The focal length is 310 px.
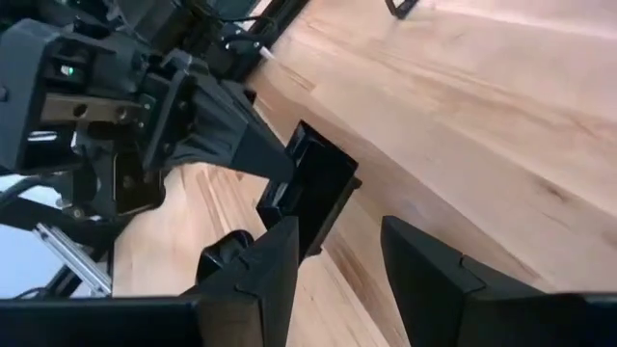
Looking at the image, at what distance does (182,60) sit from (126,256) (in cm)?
42.6

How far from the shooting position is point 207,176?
1.416ft

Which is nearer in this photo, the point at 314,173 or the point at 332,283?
the point at 314,173

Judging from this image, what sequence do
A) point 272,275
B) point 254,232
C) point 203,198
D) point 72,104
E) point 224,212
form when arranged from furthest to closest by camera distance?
point 203,198 → point 224,212 → point 254,232 → point 72,104 → point 272,275

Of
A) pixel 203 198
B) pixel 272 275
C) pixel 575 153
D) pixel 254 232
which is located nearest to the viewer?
pixel 272 275

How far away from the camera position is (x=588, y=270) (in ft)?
0.476

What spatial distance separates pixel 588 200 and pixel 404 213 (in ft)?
0.325

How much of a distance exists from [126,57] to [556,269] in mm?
245

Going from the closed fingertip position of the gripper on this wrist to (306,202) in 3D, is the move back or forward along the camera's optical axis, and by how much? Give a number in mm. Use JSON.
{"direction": "forward", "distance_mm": 65}

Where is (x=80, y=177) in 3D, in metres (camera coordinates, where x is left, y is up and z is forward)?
(0.133, -0.002, 0.176)

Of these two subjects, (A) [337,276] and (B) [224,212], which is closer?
(A) [337,276]

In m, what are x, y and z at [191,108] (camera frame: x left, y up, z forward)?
(0.067, 0.036, 0.170)

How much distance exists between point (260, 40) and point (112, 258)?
43.7 cm

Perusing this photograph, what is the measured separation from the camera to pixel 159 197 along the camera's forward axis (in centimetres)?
20.9

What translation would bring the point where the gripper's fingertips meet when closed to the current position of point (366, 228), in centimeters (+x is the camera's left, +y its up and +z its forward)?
(-2.9, -2.3, 12.4)

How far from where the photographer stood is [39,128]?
0.126 metres

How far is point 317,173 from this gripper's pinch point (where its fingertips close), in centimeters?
6.7

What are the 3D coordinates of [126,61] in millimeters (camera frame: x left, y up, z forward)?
(98, 59, 162)

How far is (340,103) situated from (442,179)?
0.143m

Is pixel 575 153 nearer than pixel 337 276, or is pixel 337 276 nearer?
pixel 575 153

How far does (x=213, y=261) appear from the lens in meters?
0.300

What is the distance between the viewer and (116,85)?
15.7 centimetres

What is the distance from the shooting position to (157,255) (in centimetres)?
42.4

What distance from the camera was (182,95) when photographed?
6.30 inches

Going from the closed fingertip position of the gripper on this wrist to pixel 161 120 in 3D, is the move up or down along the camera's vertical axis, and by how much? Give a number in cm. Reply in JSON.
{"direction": "up", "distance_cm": 4.5}

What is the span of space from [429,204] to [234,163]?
0.130 m

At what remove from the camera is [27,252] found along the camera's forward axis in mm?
584
